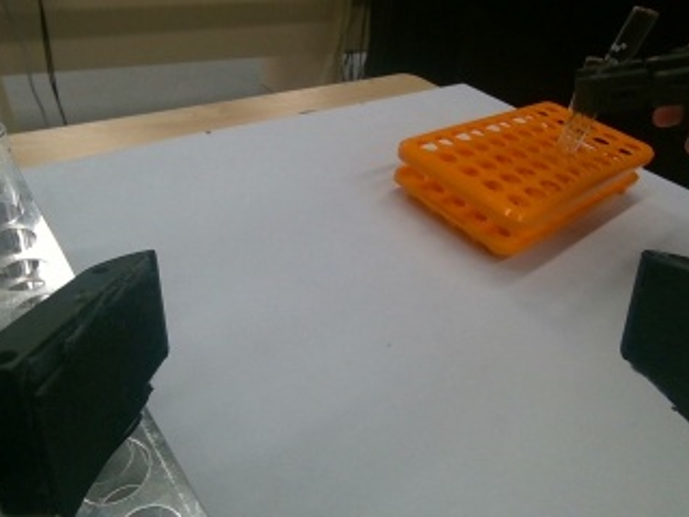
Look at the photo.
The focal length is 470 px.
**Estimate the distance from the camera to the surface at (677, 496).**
~228 millimeters

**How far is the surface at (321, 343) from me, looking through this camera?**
~269 millimeters

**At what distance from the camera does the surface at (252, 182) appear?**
~388 millimeters

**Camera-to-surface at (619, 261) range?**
~378 millimeters

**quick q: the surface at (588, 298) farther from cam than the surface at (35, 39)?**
nope

